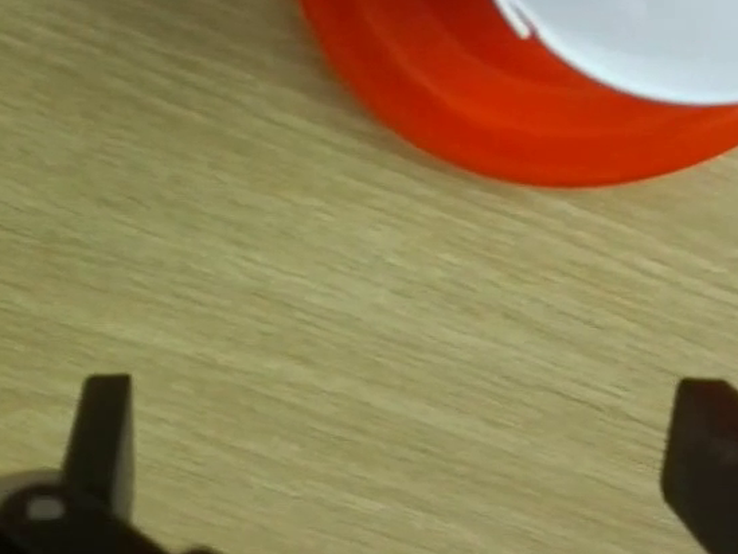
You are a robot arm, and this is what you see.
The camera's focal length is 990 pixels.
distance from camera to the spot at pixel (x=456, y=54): 228 millimetres
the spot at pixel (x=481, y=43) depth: 227 millimetres
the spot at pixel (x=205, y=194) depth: 244 millimetres
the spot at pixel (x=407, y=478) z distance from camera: 286 millimetres
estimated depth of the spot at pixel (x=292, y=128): 238 millimetres
